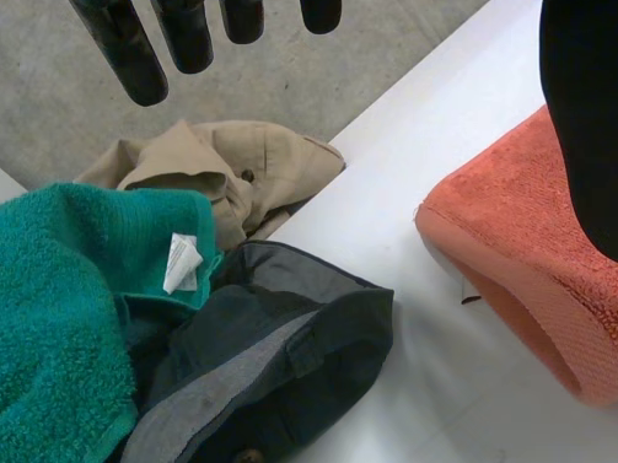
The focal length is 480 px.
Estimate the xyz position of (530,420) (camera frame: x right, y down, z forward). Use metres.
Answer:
(0.083, 0.071, 0.177)

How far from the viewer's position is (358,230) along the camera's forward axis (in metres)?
0.399

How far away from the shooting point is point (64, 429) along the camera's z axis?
19.2 centimetres

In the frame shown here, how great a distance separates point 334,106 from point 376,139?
0.163 metres

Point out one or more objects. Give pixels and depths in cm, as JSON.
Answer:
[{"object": "dark garment", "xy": [274, 356], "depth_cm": 19.6}]

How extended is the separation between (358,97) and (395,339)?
49.5 cm

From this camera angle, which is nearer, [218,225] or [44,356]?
[44,356]

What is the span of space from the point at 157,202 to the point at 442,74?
1.206ft

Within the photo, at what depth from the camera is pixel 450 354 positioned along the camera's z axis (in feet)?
0.755

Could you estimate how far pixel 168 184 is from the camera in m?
0.444

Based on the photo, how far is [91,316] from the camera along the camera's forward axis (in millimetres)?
233

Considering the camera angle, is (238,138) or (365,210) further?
(238,138)

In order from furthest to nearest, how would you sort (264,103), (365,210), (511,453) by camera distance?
(264,103)
(365,210)
(511,453)

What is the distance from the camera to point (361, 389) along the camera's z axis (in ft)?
0.822

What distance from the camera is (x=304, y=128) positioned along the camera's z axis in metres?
0.696

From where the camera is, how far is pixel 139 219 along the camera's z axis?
0.355 metres

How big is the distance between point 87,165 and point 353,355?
56.8cm

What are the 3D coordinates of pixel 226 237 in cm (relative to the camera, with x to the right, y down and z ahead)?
(-8.3, 0.6, 49.9)
